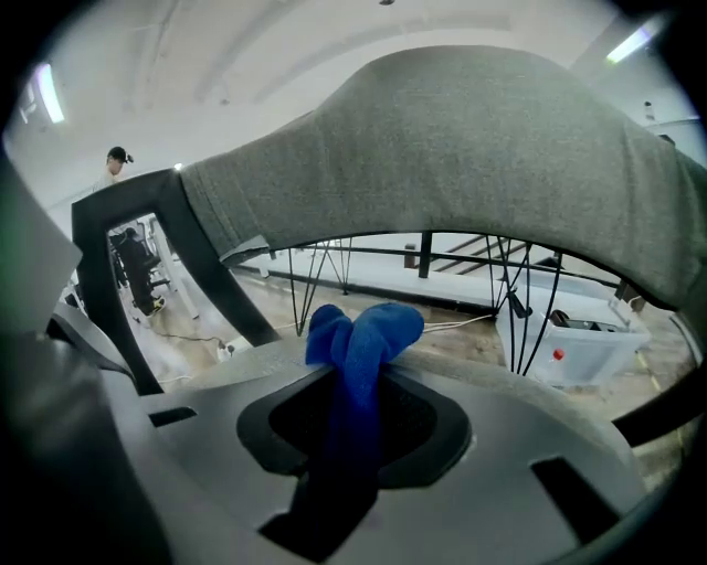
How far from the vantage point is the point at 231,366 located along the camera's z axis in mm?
133

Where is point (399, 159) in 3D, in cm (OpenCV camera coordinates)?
(4.6, -12.9, 15.0)

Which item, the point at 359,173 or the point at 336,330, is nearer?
the point at 336,330

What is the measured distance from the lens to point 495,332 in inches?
24.47

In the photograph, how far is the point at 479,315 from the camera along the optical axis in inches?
28.32

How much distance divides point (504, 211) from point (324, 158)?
19.4cm

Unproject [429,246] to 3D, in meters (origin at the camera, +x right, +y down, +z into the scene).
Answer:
(0.395, -0.190, 0.845)

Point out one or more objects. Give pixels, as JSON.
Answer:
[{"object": "clear storage box", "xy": [574, 330]}]

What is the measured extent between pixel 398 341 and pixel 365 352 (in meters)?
0.03

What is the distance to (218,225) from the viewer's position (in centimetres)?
13.2

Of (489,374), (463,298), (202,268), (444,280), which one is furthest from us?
(444,280)

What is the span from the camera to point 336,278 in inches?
44.03

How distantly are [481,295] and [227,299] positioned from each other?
0.99 meters

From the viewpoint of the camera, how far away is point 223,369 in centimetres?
12.9

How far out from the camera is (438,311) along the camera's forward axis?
0.81 m

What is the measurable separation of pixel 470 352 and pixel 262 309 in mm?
1161

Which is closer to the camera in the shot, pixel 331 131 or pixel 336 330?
pixel 336 330

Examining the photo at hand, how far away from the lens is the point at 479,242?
5.560 ft
